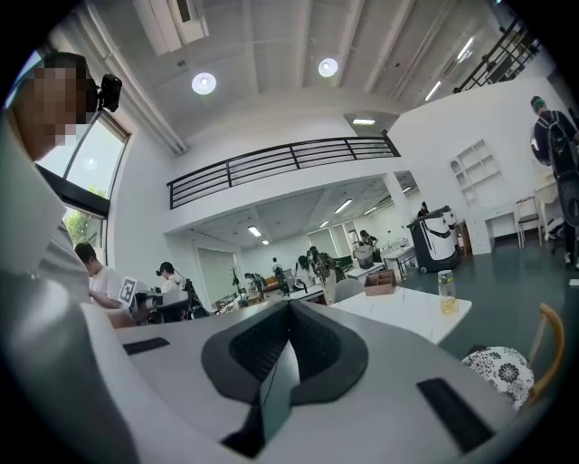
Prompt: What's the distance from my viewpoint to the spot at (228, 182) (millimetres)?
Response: Approximately 2668 millimetres

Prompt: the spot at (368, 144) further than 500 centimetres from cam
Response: No

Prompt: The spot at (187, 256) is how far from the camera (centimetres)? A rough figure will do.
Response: Approximately 295 centimetres

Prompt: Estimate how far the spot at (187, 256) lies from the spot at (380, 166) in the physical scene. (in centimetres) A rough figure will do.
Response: Approximately 525 centimetres

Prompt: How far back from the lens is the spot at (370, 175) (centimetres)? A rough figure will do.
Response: Approximately 270 centimetres

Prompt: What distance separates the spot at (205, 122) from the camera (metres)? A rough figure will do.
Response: Approximately 2.77 metres

